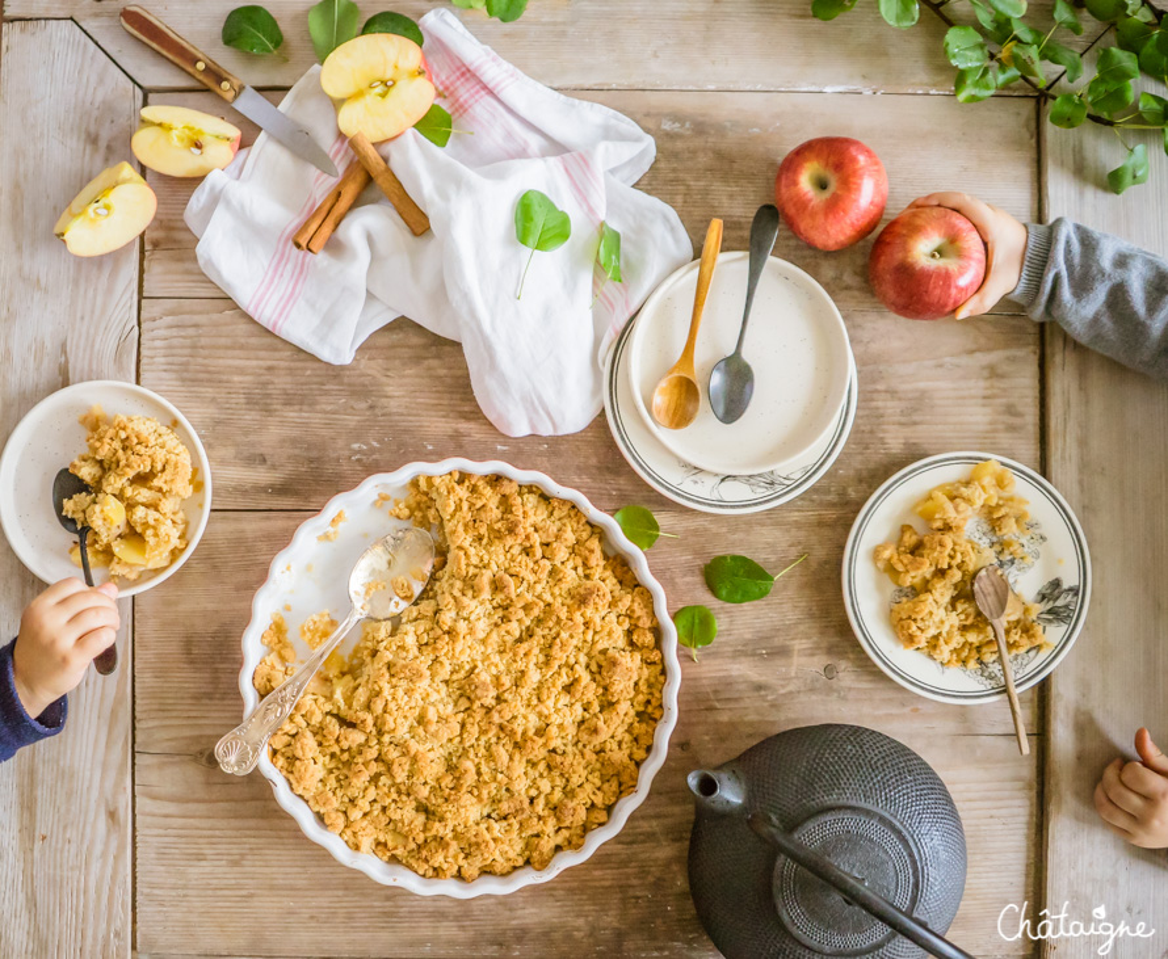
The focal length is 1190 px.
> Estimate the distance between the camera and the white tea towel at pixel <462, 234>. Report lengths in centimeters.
78.8
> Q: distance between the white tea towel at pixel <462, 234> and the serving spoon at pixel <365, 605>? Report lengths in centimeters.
25.3
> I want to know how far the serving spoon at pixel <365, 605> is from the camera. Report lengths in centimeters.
77.2
